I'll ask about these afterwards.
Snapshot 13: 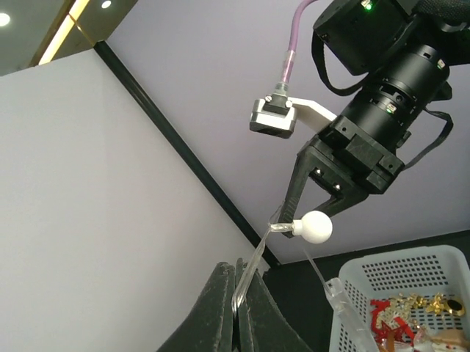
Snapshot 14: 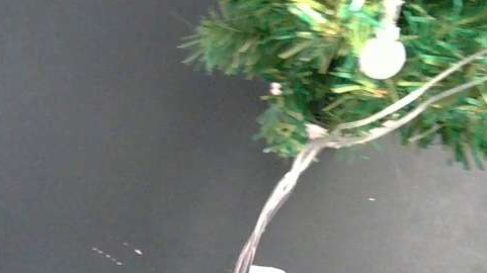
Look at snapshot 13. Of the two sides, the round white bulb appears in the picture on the right.
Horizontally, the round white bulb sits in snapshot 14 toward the right.
